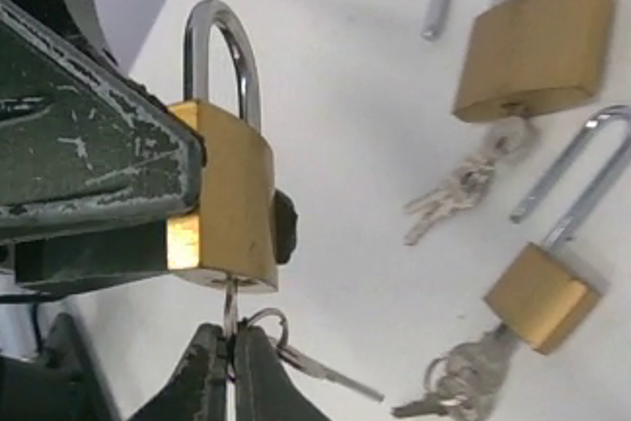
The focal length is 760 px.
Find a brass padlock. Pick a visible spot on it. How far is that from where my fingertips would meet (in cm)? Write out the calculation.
Where the fingertips would meet: pixel (233, 341), depth ≈ 14.9 cm
Brass padlock: pixel (222, 240), depth ≈ 13.8 cm
Ahead = object depth − fingertip depth = 13.8 − 14.9 = -1.1 cm
Right of the fingertips ≈ -0.2 cm
Down from the fingertips ≈ -1.9 cm
Straight-line distance = √(ahead² + right² + down²) = √((-1.1)² + (-0.2)² + (-1.9)²) = 2.2 cm
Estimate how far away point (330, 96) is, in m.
0.402
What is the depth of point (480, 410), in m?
0.257
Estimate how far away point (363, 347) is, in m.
0.318
